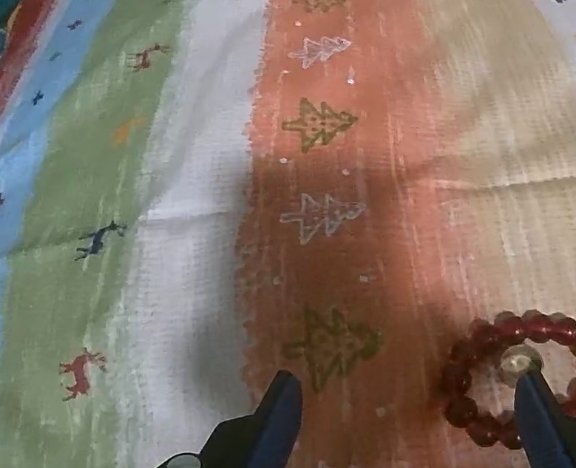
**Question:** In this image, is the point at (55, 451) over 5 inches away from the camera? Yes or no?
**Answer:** Yes

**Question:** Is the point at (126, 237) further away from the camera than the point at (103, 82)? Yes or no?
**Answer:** No

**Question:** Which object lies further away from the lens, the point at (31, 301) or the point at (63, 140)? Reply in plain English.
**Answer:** The more distant is the point at (63, 140).

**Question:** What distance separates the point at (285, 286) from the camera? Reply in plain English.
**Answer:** It's 8.3 inches away.

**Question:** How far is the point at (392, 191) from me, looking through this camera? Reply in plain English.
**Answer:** The depth is 8.9 inches.

